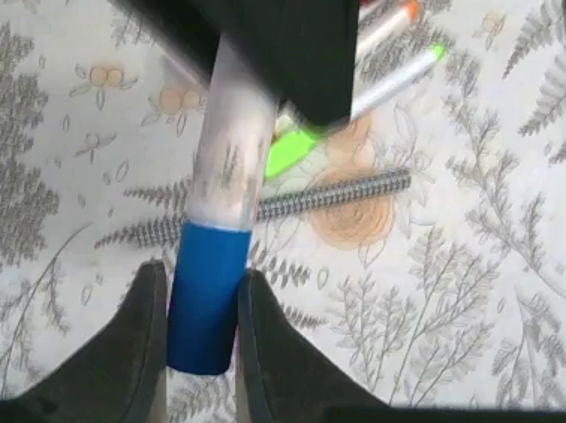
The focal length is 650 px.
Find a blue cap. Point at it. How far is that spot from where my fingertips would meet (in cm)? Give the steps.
Where the fingertips would meet: pixel (207, 279), depth ≈ 14.9 cm
Blue cap: pixel (205, 278), depth ≈ 12.9 cm
Forward = object depth - fingertip depth = 12.9 - 14.9 = -2.0 cm
Right of the fingertips ≈ 0.0 cm
Down from the fingertips ≈ -0.3 cm
Straight-line distance = sqrt(forward^2 + right^2 + down^2) = sqrt((-2.0)^2 + 0.0^2 + (-0.3)^2) = 2.0 cm
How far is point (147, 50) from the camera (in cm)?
31.1
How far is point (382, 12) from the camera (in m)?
0.314
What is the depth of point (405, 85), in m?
0.310
